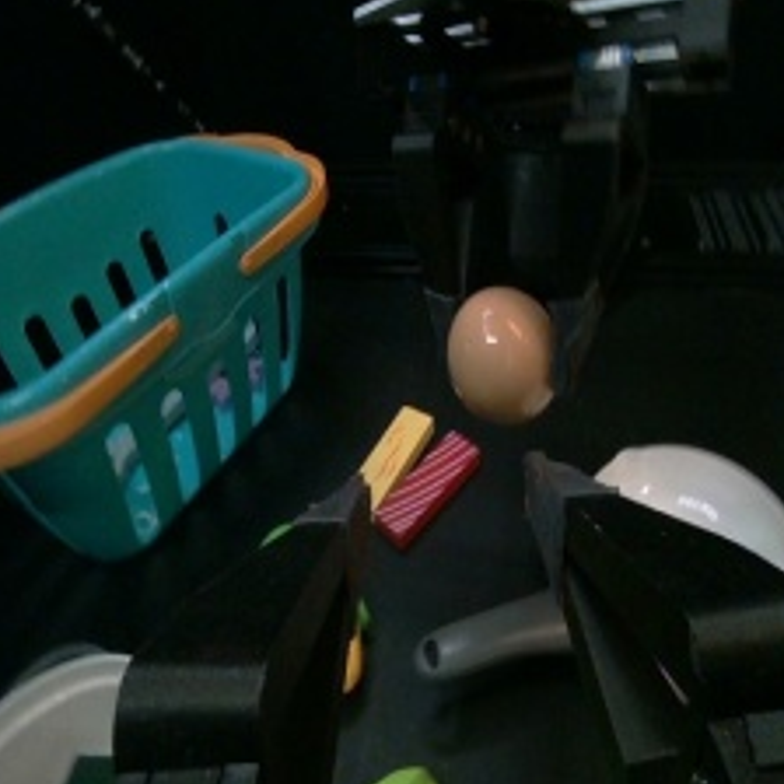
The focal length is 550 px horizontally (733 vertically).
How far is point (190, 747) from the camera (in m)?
0.069
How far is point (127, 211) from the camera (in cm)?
45.3
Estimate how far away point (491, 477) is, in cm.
37.3
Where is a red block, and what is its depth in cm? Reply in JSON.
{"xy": [453, 460], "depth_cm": 37.3}
